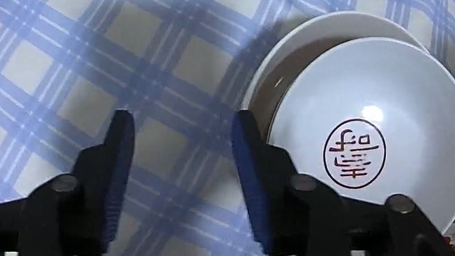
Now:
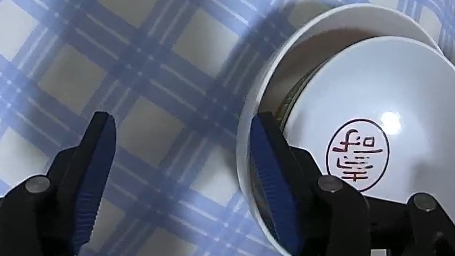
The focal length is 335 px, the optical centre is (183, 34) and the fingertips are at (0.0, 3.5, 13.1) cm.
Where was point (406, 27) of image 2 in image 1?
[383, 28]
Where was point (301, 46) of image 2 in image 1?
[289, 58]
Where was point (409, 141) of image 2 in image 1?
[404, 137]
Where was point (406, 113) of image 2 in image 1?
[397, 110]
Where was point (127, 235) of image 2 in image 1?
[144, 243]
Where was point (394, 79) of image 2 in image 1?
[381, 78]
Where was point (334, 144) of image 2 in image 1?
[330, 144]
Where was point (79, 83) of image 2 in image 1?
[93, 110]
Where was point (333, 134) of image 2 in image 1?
[328, 135]
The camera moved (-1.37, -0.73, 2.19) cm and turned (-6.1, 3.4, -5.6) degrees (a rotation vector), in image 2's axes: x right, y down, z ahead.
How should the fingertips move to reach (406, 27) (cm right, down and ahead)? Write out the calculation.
Match in image 1: (383, 28)
Lens distortion: too large to triangulate
Depth ≈ 14.7 cm
Right of the camera ≈ 11.7 cm
Down from the camera ≈ -0.4 cm
From the fingertips = (right, down, depth) - fingertips = (11.7, -0.4, 14.7) - (0.0, 3.5, 13.1) = (11.7, -3.9, 1.6) cm
Would closing now pinch that exact spot? no
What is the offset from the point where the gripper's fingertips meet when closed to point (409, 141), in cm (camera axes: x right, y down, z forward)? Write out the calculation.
Match in image 1: (404, 137)
Lens distortion: too large to triangulate
Depth ≈ 14.5 cm
Right of the camera ≈ 12.3 cm
Down from the camera ≈ 5.9 cm
From the fingertips = (right, down, depth) - fingertips = (12.3, 5.9, 14.5) - (0.0, 3.5, 13.1) = (12.3, 2.4, 1.4) cm
Would closing now pinch that exact spot? no
